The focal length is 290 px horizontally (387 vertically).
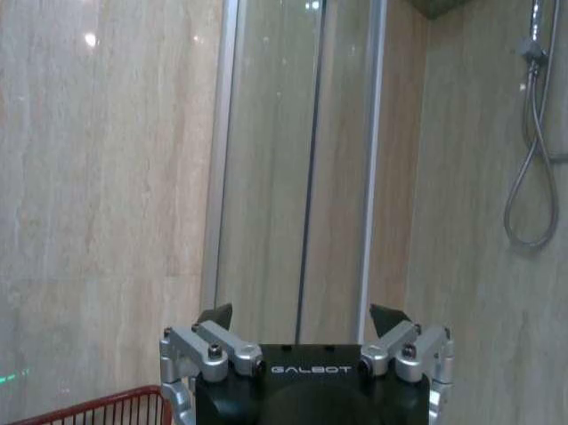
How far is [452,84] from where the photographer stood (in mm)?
1101

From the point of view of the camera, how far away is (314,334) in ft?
1.43

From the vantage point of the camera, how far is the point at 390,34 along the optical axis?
1075 mm

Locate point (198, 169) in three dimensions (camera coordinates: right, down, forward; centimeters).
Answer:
(-22.2, -8.5, 75.2)

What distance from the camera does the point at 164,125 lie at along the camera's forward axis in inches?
27.65

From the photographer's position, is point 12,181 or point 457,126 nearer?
point 12,181

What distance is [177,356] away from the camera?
14.8 cm

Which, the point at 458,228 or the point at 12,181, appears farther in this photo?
the point at 458,228

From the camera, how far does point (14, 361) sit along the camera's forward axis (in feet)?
1.91

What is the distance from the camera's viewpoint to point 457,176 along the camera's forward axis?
107.3cm

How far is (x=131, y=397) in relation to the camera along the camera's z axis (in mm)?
682

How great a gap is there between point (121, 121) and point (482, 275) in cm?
114.6

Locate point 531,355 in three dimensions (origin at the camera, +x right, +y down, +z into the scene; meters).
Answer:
(0.752, 0.326, 0.862)

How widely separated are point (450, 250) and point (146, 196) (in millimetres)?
1042

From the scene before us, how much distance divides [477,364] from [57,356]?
1223 millimetres

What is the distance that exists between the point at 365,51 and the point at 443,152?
0.88m

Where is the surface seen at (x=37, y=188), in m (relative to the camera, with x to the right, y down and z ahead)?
(-0.495, -0.035, 0.584)

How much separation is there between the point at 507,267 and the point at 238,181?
88.2 centimetres

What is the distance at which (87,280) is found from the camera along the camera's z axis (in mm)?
636

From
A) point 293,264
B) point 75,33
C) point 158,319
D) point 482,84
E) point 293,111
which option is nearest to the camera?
point 293,264

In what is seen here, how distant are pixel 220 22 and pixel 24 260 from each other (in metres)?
0.60

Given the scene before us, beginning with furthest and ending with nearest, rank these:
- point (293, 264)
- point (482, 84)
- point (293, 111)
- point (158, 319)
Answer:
point (482, 84)
point (158, 319)
point (293, 111)
point (293, 264)

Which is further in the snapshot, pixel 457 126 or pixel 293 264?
pixel 457 126
